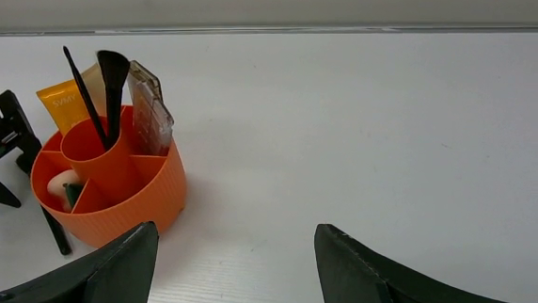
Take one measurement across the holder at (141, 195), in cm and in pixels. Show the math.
Real span: about 14.1 cm
Opposite edges: (43, 205), (178, 156)
Apparent span = sqrt((178 - 43)^2 + (205 - 156)^2) = 144 px
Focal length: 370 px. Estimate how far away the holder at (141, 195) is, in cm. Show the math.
Distance = focal length * real span / apparent span = 370 * 14.1 / 144 = 36.2 cm
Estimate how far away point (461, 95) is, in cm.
48.9
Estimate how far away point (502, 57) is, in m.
0.523
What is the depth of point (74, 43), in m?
0.706
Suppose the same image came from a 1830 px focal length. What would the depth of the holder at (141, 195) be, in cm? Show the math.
Distance = focal length * real span / apparent span = 1830 * 14.1 / 144 = 179.2 cm
